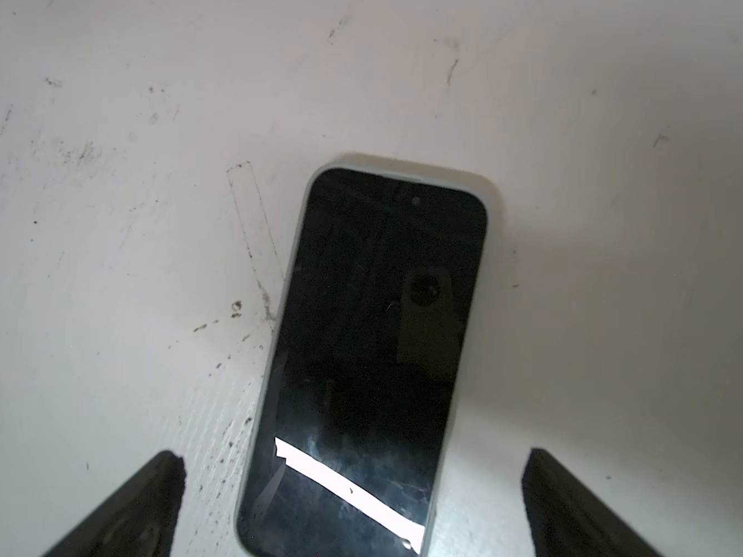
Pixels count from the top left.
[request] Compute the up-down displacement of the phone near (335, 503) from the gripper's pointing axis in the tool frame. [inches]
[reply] Down: 2.1 inches.
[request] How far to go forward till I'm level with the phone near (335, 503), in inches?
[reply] 1.0 inches.
